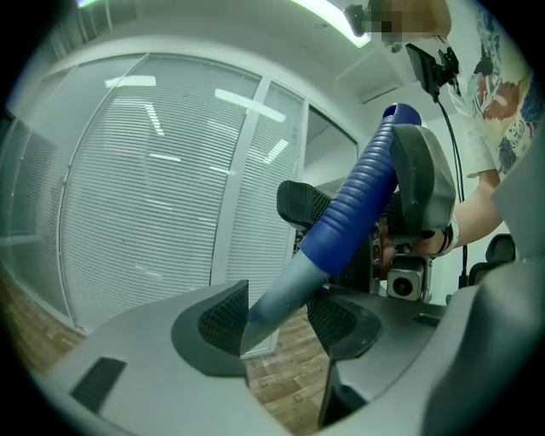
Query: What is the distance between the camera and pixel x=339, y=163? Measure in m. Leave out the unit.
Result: 2.308
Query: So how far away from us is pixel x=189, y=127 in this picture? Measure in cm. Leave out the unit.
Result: 63.5
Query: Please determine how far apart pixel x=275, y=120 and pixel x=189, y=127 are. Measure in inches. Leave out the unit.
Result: 26.0
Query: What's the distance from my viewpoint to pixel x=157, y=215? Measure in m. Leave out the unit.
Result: 0.569
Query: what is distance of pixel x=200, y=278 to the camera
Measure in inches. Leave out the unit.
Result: 25.9
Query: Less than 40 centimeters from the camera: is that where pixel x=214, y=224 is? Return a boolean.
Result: false
